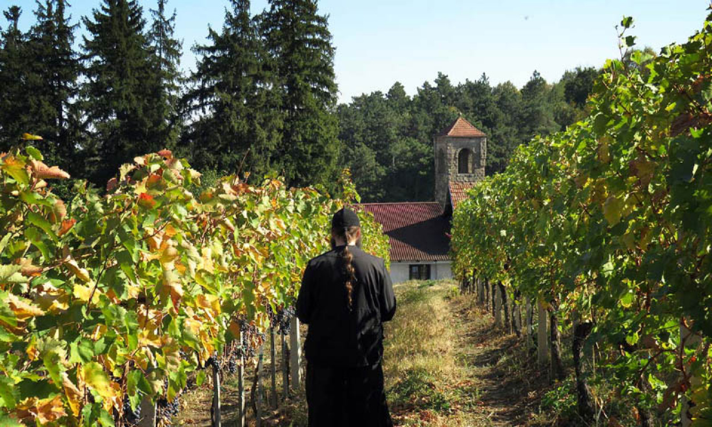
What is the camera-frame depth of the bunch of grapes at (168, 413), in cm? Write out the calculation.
Edges: (165, 398), (165, 426)
Actual size parallel to the image plane ≈ 20.4 cm
Size in pixels = 426 - 398 = 28 px
Focal length ≈ 600 px
Distance = focal length * actual size / size in pixels = 600 * 20.4 / 28 = 437.1 cm
